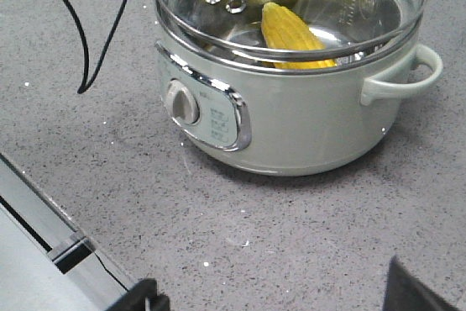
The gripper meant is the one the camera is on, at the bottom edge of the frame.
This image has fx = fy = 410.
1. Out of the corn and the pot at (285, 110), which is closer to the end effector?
pot
